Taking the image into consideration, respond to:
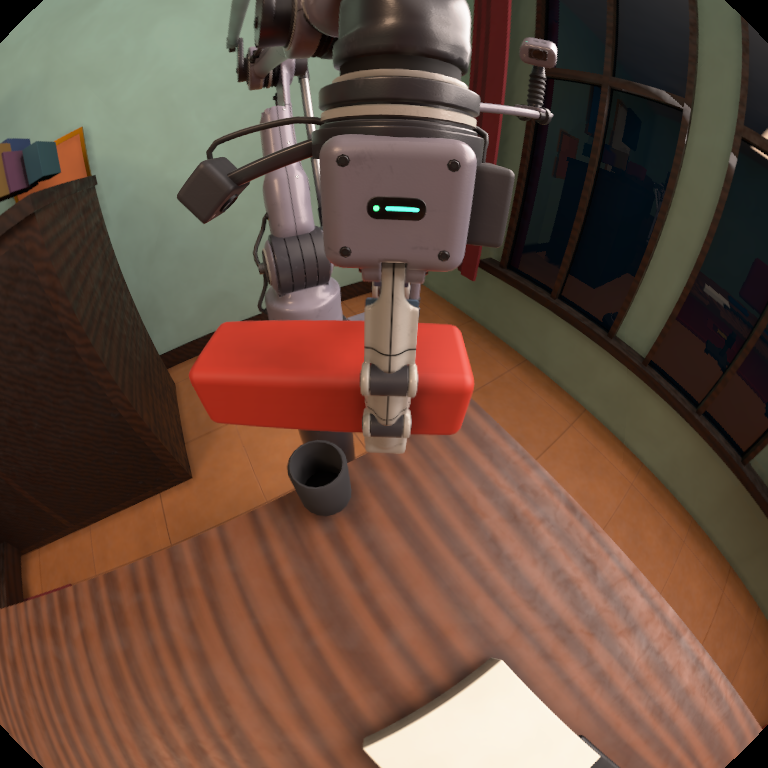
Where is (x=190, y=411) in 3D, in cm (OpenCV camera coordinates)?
(-107.2, 15.2, 147.9)

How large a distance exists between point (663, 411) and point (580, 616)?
55.38 inches

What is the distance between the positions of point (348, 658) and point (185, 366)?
77.30 inches

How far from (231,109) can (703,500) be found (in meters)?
3.209

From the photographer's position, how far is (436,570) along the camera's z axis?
14.54 inches

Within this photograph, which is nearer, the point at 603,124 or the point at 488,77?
the point at 603,124

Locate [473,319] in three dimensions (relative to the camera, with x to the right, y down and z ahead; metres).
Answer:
(0.645, -0.465, 2.134)

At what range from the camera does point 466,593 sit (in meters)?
0.344

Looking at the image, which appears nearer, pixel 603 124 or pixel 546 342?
pixel 603 124

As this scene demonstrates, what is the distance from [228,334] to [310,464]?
295 millimetres

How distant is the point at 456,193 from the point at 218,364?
0.151 meters

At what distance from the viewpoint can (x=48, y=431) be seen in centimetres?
62.2

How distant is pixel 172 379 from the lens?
62.26 inches

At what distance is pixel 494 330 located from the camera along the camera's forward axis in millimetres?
2003

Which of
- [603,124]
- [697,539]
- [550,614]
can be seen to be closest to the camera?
[550,614]

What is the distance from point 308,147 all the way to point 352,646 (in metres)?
0.471

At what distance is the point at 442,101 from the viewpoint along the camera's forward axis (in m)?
0.068

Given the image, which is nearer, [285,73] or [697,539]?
[285,73]

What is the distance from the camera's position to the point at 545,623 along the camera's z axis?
300 millimetres

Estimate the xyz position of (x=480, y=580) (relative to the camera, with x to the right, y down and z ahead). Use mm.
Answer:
(134, 273, 356)

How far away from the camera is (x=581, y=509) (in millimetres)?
421

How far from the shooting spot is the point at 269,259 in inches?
13.31

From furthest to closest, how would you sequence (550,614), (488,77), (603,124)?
(488,77) > (603,124) > (550,614)
